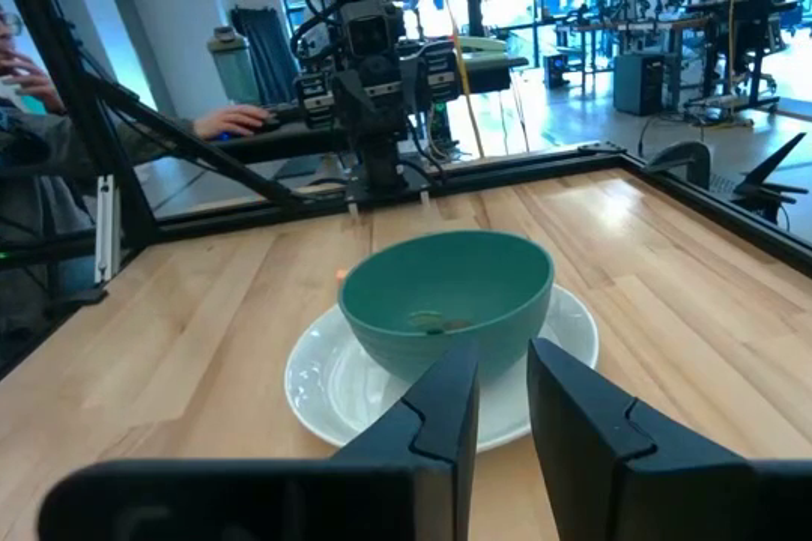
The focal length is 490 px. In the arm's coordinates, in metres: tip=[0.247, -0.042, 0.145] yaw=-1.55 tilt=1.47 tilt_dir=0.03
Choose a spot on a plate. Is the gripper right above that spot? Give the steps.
Plate: pixel (343, 391)
Going straight down, the gripper lands: below the picture
Gap right in the picture ≈ -0.116 m
Gap up in the picture ≈ 0.188 m
Picture right, in the arm's axes = (cos(yaw), sin(yaw)) = (cos(-1.55), sin(-1.55)) = (0.021, -1.000)
Picture up, in the arm's axes = (-sin(yaw), cos(yaw)) = (1.000, 0.021)
Move = gap right × picture right + gap up × picture up = -0.116 × (0.021, -1.000) + 0.188 × (1.000, 0.021) = (0.186, 0.120) m
Target = tip + move = (0.247, -0.042) + (0.186, 0.120) = (0.433, 0.078) m
Length of the move = √(0.186² + 0.120²) = 0.221 m
Lined up (within 0.02 m)? 0.221 ≥ 0.02, so no
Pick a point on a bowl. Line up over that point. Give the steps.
Bowl: pixel (451, 290)
Going straight down, the gripper lands: below the picture
Gap right in the picture ≈ -0.035 m
Gap up in the picture ≈ 0.271 m
Picture right, in the arm's axes = (cos(yaw), sin(yaw)) = (cos(-1.55), sin(-1.55)) = (0.021, -1.000)
Picture up, in the arm's axes = (-sin(yaw), cos(yaw)) = (1.000, 0.021)
Move = gap right × picture right + gap up × picture up = -0.035 × (0.021, -1.000) + 0.271 × (1.000, 0.021) = (0.270, 0.041) m
Target = tip + move = (0.247, -0.042) + (0.270, 0.041) = (0.517, -0.001) m
Length of the move = √(0.270² + 0.041²) = 0.273 m
Already lined up (within 0.02 m)? 0.273 ≥ 0.02, so no
